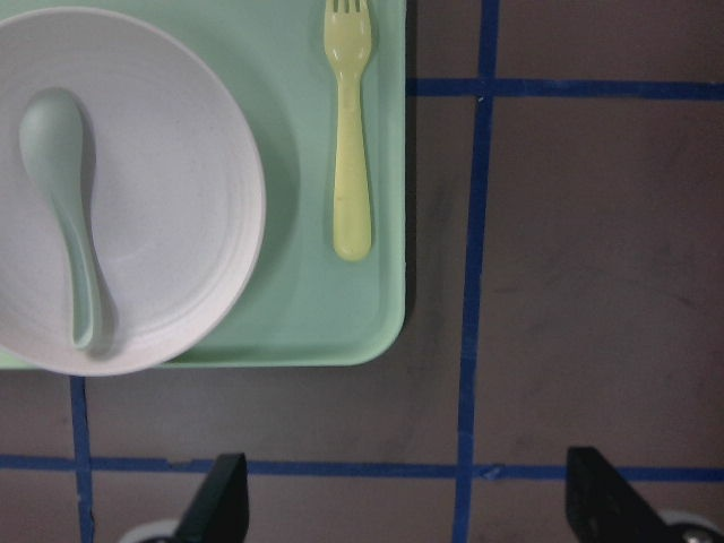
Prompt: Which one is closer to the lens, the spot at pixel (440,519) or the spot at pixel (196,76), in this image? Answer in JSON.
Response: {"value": "spot at pixel (196,76)"}

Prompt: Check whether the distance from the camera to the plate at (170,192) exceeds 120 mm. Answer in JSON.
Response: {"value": true}

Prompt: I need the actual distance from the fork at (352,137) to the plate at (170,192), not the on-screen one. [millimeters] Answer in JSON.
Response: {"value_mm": 110}

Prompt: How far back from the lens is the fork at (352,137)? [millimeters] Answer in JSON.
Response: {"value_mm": 295}

